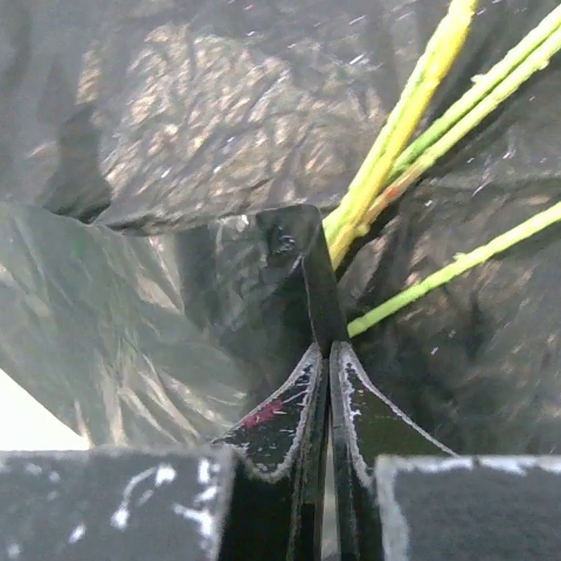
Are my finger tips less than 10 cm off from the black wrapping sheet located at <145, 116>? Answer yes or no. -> No.
